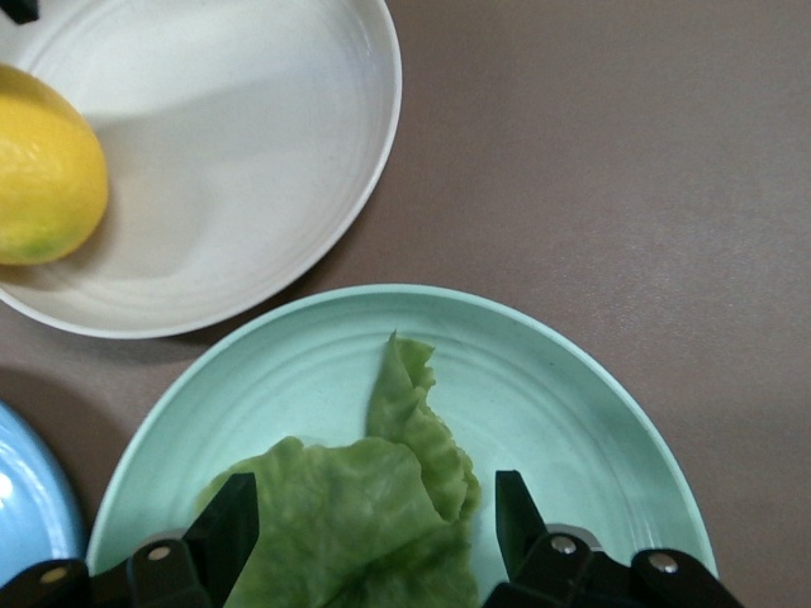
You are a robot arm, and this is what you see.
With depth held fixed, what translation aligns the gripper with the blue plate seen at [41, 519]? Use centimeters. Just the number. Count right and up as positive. -12.4, -2.1
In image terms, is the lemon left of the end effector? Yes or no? yes
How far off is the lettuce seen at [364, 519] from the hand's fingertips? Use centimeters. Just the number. 1.2
